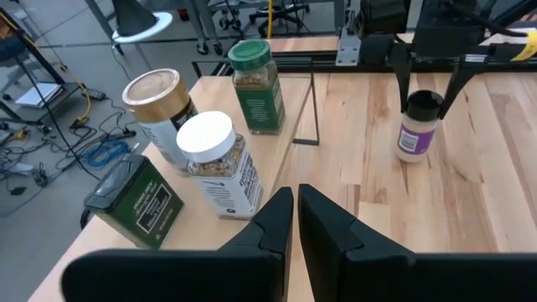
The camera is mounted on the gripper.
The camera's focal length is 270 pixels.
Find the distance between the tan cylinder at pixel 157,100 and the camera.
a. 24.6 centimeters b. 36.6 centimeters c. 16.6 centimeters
a. 24.6 centimeters
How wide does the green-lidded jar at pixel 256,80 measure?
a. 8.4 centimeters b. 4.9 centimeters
b. 4.9 centimeters
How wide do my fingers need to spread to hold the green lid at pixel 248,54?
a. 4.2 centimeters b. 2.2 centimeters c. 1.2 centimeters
a. 4.2 centimeters
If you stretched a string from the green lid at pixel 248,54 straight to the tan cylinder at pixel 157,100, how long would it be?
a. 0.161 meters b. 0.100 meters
b. 0.100 meters
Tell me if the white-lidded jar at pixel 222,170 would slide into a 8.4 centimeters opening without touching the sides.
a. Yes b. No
a. Yes
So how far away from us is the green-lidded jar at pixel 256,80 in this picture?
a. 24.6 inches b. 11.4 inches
b. 11.4 inches
